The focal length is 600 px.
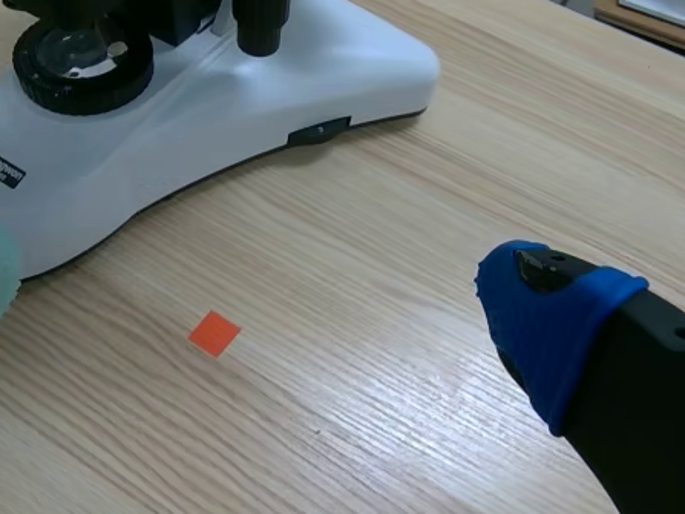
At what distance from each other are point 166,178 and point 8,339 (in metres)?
0.111

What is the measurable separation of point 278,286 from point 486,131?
183 millimetres

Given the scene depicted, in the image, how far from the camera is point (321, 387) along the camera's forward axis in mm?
296

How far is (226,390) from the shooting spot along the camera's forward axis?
0.287 metres

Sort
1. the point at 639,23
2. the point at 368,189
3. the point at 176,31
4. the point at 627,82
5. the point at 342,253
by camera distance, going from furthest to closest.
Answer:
the point at 639,23 > the point at 627,82 > the point at 368,189 > the point at 342,253 > the point at 176,31

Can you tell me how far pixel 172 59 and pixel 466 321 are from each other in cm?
20.4

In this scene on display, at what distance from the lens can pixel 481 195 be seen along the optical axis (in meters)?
0.375

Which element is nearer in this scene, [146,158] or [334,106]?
[146,158]

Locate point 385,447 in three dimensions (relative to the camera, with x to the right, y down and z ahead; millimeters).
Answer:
(20, 90, 287)

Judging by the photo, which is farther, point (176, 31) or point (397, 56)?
point (397, 56)

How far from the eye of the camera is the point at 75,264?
306mm

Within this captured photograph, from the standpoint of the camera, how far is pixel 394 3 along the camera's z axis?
1.506ft

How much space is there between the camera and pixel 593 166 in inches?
15.84

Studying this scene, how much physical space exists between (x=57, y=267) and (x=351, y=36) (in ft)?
0.685

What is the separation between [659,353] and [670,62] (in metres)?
0.474

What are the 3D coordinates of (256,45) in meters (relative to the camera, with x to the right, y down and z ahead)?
(-0.045, -0.110, 0.306)

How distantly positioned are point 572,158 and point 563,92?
0.203 ft

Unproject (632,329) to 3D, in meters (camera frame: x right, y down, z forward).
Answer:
(0.039, 0.010, 0.083)

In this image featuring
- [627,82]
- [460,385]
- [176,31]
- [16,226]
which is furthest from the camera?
[627,82]

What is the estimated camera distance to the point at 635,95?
0.445 meters

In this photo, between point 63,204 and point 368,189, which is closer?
point 63,204

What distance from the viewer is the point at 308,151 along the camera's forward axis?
371 millimetres

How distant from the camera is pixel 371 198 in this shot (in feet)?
1.181
